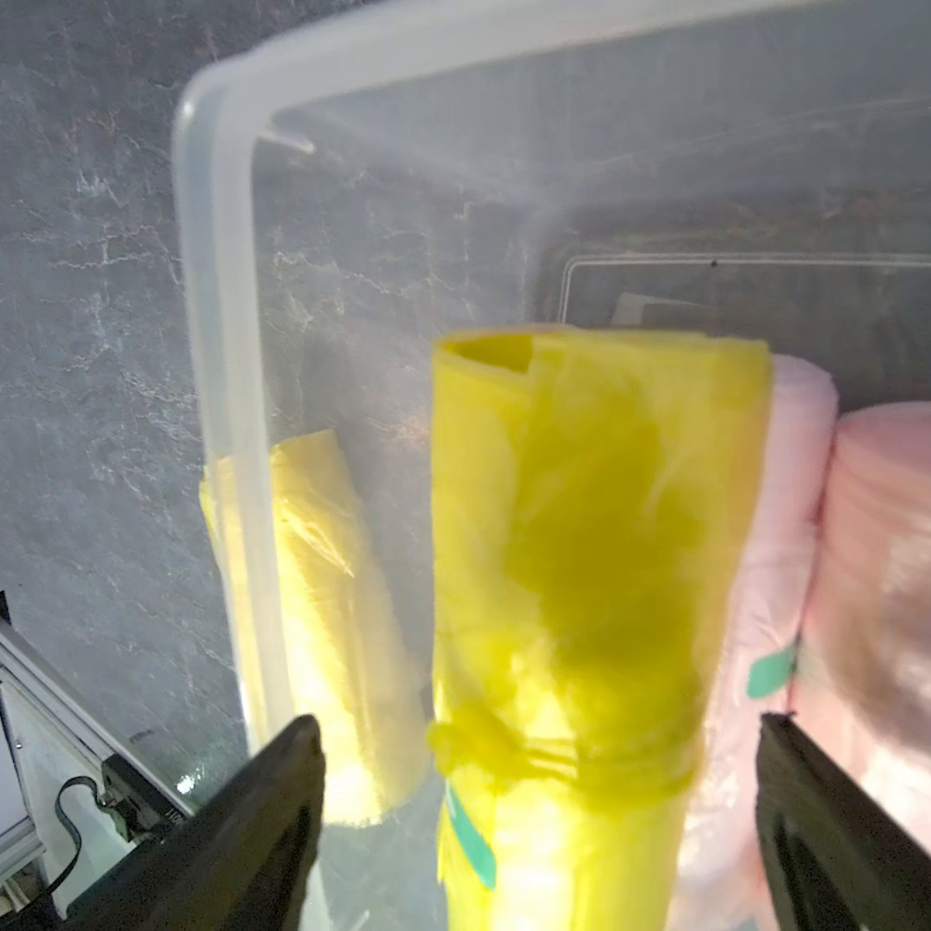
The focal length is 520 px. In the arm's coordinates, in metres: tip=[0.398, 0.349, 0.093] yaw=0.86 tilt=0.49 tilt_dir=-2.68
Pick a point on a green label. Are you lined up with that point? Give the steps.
Green label: pixel (476, 848)
Spot straight below the gripper: (536, 751)
Error right in the picture ≈ -0.006 m
Error up in the picture ≈ -0.012 m
Picture right, in the arm's axes = (cos(yaw), sin(yaw)) = (cos(0.86), sin(0.86)) = (0.652, 0.758)
Picture up, in the arm's axes = (-sin(yaw), cos(yaw)) = (-0.758, 0.652)
Move = error right × picture right + error up × picture up = -0.006 × (0.652, 0.758) + (-0.012) × (-0.758, 0.652) = (0.005, -0.012) m
Target = tip + move = (0.398, 0.349) + (0.005, -0.012) = (0.403, 0.337) m
Length of the move = √(0.005² + (-0.012)²) = 0.013 m
Lined up (within 0.02 m)? 0.013 < 0.02, so yes
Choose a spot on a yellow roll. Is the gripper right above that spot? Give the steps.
Yellow roll: pixel (352, 673)
Spot straight below the gripper: (536, 751)
Error right in the picture ≈ -0.094 m
Error up in the picture ≈ -0.047 m (measured parallel to the ground, though from here the point appears above the landing spot)
Picture right, in the arm's axes = (cos(yaw), sin(yaw)) = (cos(0.86), sin(0.86)) = (0.652, 0.758)
Picture up, in the arm's axes = (-sin(yaw), cos(yaw)) = (-0.758, 0.652)
Move = error right × picture right + error up × picture up = -0.094 × (0.652, 0.758) + (-0.047) × (-0.758, 0.652) = (-0.026, -0.102) m
Target = tip + move = (0.398, 0.349) + (-0.026, -0.102) = (0.372, 0.247) m
Length of the move = √((-0.026)² + (-0.102)²) = 0.105 m
Lined up (within 0.02 m)? 0.105 ≥ 0.02, so no
